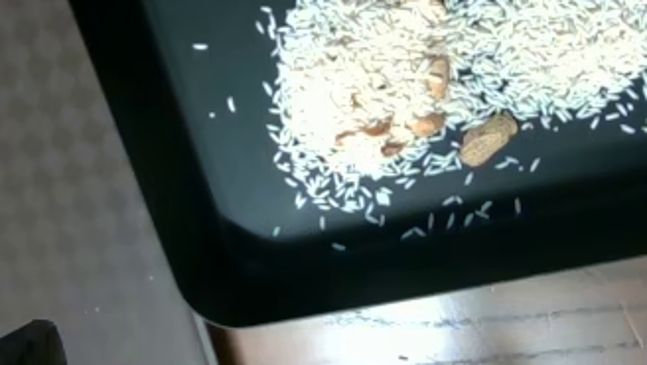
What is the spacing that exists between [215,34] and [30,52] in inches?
3.67

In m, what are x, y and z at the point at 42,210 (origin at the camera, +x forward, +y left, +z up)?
(0.331, 0.142, -0.014)

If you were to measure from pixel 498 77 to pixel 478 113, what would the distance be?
0.056 feet

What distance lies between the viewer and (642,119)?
25.6cm

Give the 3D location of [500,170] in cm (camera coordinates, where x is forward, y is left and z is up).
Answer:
(27.5, -7.7, 0.5)

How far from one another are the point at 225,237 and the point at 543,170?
0.494ft

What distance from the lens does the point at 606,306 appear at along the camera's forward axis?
0.946 feet

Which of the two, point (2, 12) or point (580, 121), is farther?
point (2, 12)

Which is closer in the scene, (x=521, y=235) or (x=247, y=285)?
(x=521, y=235)

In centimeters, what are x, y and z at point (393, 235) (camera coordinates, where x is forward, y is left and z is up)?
(29.6, -3.3, -2.4)

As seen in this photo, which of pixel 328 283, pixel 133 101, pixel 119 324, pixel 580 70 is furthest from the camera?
pixel 119 324

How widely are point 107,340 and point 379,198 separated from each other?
0.17 metres

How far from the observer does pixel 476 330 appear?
1.004 feet

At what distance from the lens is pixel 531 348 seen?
11.95 inches

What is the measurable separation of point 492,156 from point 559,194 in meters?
0.03

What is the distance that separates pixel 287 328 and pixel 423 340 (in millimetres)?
68

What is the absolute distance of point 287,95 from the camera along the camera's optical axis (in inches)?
11.12

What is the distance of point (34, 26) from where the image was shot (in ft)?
0.98

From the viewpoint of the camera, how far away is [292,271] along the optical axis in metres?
0.31

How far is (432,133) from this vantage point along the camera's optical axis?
26.9cm

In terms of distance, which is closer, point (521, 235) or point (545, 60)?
point (545, 60)

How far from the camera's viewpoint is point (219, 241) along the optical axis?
0.31 meters

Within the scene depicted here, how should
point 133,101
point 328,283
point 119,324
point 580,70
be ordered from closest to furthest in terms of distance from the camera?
point 580,70 → point 133,101 → point 328,283 → point 119,324
